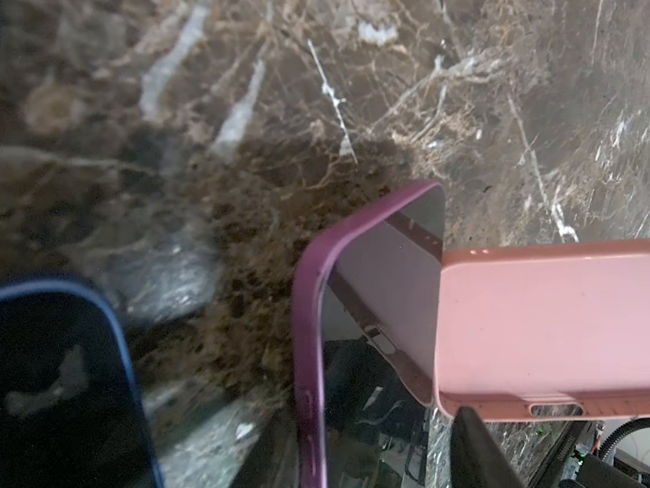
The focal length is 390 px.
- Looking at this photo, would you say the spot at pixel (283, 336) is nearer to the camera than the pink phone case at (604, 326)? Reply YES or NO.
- YES
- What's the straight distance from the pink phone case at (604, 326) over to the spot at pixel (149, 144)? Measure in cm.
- 16.6 cm
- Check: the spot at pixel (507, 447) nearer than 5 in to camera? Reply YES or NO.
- NO
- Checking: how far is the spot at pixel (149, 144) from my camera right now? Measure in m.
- 0.081 m
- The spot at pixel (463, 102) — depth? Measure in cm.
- 14.1 cm
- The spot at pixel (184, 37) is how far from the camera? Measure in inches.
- 3.1 in
